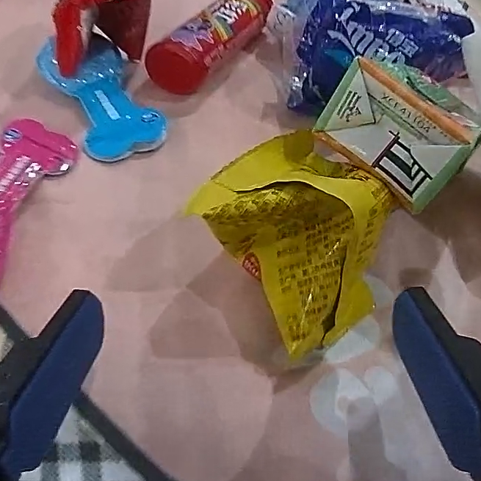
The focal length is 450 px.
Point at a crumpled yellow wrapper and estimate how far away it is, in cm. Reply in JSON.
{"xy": [302, 235], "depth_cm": 12.6}
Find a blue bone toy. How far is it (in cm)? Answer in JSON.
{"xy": [105, 109], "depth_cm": 19.6}
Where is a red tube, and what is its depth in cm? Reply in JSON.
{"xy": [211, 38], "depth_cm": 21.4}
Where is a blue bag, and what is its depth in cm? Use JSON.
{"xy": [377, 43], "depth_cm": 19.0}
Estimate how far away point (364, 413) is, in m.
0.117
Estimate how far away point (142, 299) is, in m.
0.139
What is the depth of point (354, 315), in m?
0.141
